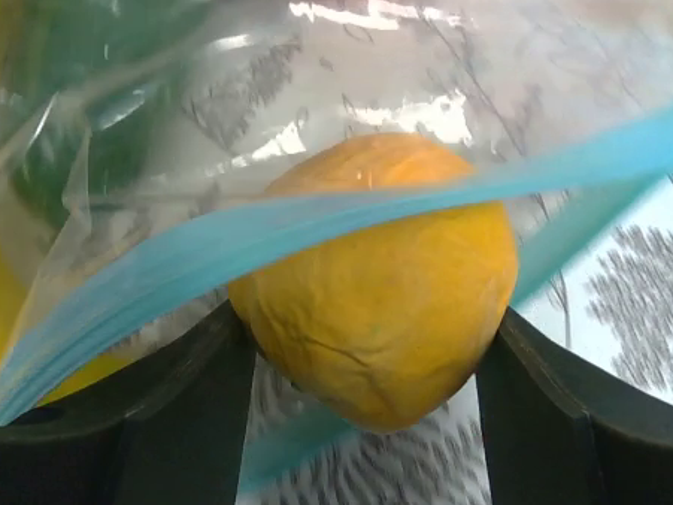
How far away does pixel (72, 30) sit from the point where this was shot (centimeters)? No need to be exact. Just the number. 17
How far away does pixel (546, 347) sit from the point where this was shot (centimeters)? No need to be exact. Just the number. 11
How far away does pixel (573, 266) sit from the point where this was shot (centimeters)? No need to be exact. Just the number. 17
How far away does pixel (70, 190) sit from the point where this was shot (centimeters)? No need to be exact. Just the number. 17
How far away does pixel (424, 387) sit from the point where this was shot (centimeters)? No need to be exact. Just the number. 11
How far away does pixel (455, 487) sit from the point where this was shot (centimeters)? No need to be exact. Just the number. 16
